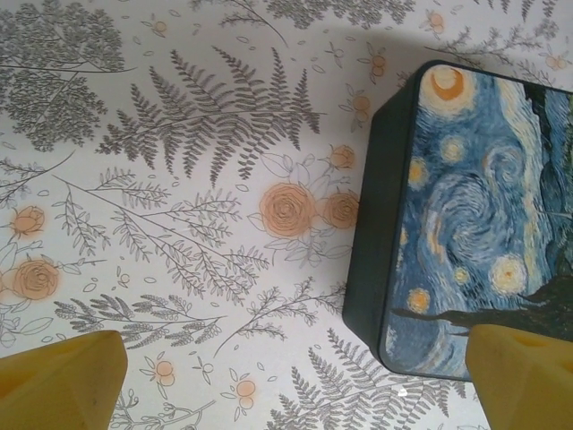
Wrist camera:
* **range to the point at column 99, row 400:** 8.3 cm
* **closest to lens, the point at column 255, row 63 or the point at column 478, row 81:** The point at column 478, row 81
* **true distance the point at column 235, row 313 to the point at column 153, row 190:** 10.4 cm
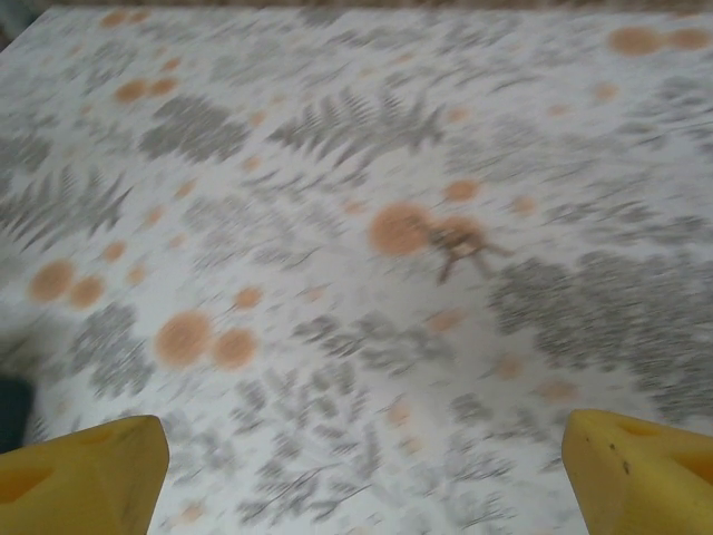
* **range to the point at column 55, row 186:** 42.2 cm
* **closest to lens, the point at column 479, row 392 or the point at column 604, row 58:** The point at column 479, row 392
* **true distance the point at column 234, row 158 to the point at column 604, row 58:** 33.1 cm
